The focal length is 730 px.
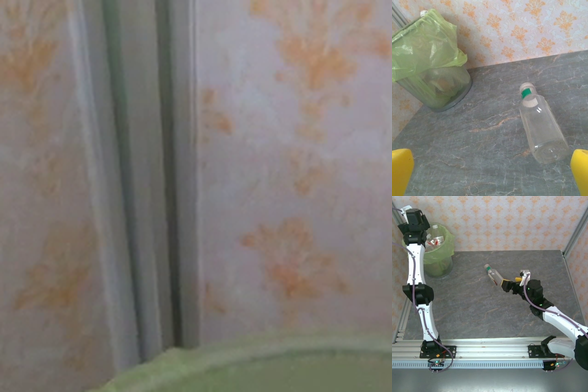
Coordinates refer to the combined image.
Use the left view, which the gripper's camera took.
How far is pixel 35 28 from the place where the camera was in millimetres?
275

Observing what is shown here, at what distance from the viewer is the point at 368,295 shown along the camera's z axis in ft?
1.050

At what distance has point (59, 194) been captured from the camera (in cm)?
32.5

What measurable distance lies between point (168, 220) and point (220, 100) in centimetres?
7.2

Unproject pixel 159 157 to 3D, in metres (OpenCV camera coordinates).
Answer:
(-0.016, -0.017, 0.326)

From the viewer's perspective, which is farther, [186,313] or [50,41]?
[186,313]

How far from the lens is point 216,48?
11.82 inches

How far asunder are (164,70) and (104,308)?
14.5 cm

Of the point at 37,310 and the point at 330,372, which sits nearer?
the point at 330,372

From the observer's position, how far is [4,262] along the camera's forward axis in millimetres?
313

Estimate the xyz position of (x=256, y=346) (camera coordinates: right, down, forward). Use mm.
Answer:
(20, 49, 233)

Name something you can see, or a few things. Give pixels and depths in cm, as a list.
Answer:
- metal corner post (124,52): 28.6 cm

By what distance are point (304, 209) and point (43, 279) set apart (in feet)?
0.406

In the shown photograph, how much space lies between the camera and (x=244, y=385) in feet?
0.773

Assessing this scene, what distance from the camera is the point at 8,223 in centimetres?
30.6

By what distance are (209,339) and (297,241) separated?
0.115 m

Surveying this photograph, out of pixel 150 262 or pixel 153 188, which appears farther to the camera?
pixel 150 262

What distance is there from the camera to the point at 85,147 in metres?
0.325
